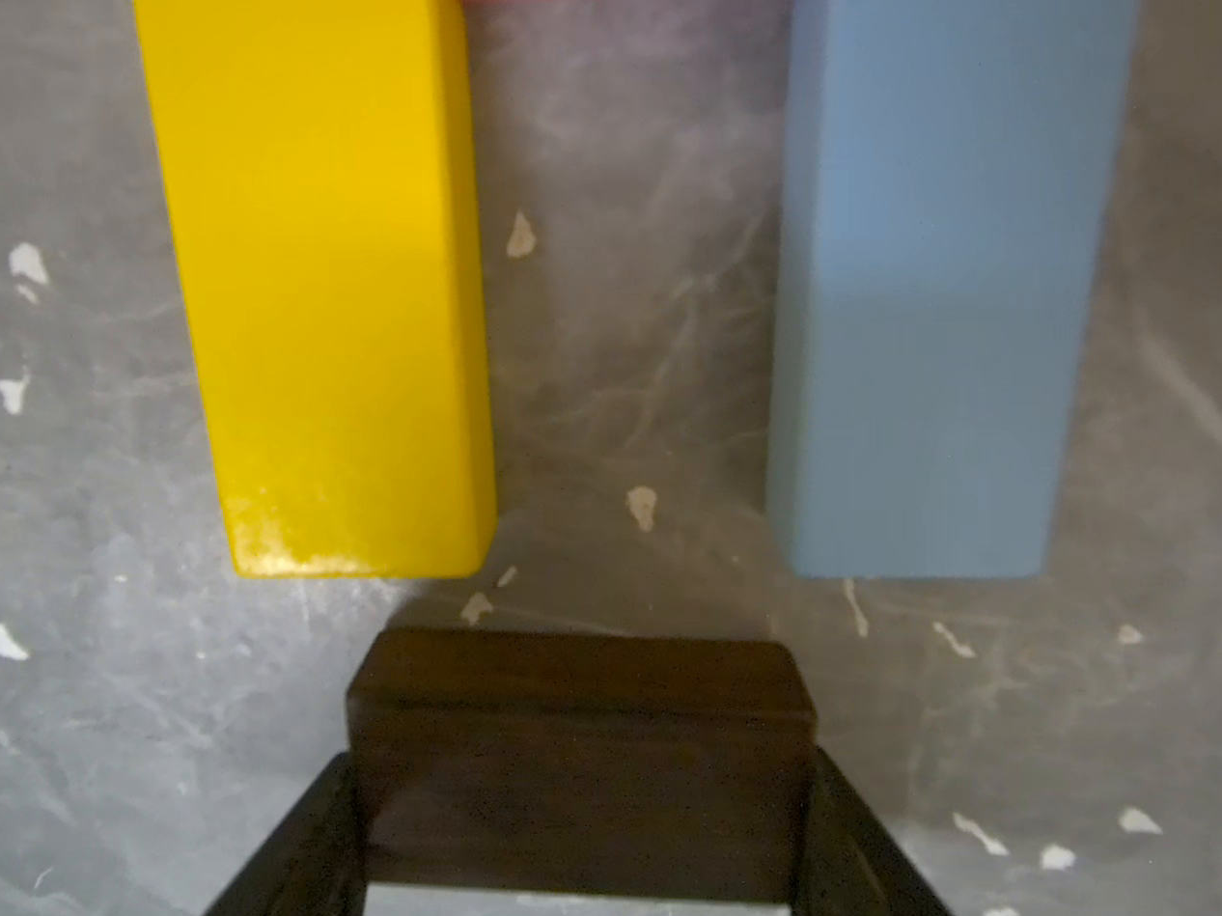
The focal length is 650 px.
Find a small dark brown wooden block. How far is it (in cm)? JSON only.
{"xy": [555, 761], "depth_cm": 8.1}
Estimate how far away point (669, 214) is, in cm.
8.0
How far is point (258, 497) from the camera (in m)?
0.076
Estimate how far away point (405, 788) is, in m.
0.083
